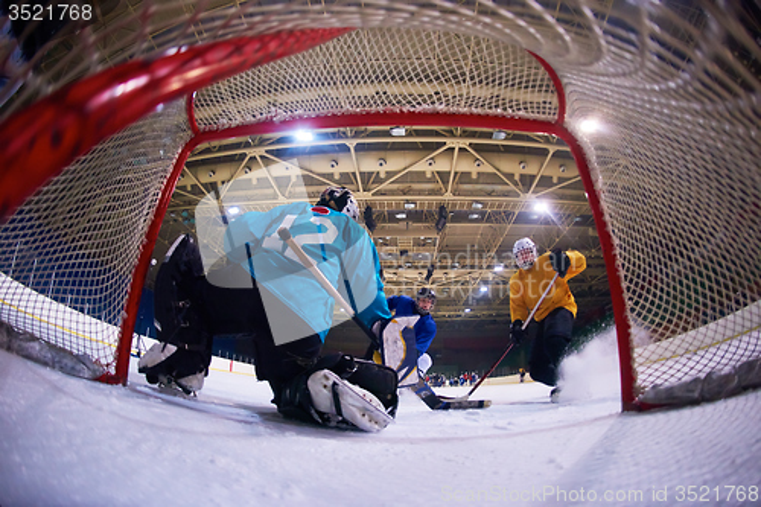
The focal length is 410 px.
Operator: How much length does the goalie skate near (347, 402) have?
Robot: 0.9 feet end to end.
Operator: What does the goalie skate near (347, 402) measure across?
Robot: My estimate is 0.4 feet.
Operator: I'm trying to tell which is farther from the camera, the hockey stick near (509, 346) or the goalie skate near (347, 402).
Robot: The more distant is the hockey stick.
Operator: Q: distance between the hockey stick near (509, 346) and the goalie skate near (347, 402)?
Robot: Roughly 8.0 feet.
